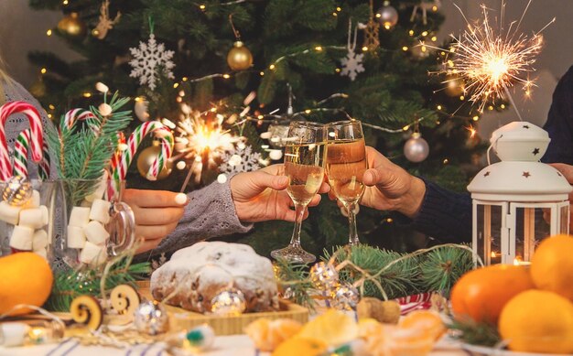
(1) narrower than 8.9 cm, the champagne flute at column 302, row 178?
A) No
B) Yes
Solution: B)
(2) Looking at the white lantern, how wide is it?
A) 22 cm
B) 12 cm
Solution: B)
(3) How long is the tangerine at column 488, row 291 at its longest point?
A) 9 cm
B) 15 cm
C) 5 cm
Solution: A)
